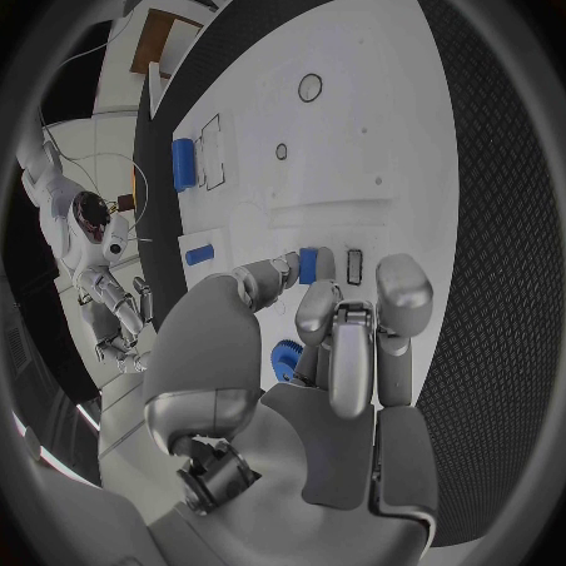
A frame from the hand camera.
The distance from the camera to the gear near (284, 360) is 20.0 centimeters.
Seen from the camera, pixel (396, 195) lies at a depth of 10.7 centimeters.
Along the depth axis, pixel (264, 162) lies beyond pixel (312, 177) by 2.4 centimeters.
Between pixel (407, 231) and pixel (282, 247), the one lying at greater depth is pixel (282, 247).
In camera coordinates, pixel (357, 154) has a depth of 11.4 centimeters.
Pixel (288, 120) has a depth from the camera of 13.8 centimeters.
